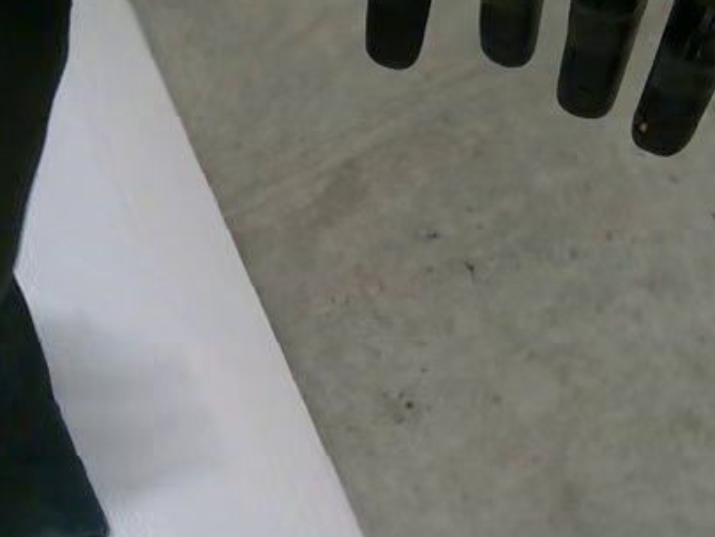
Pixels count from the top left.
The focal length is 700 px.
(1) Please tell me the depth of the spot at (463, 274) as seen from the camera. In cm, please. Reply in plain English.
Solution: Roughly 54.5 cm.
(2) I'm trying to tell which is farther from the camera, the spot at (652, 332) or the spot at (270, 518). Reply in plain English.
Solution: Looks like the spot at (652, 332).
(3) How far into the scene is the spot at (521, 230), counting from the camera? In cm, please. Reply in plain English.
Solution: Approximately 53.8 cm.
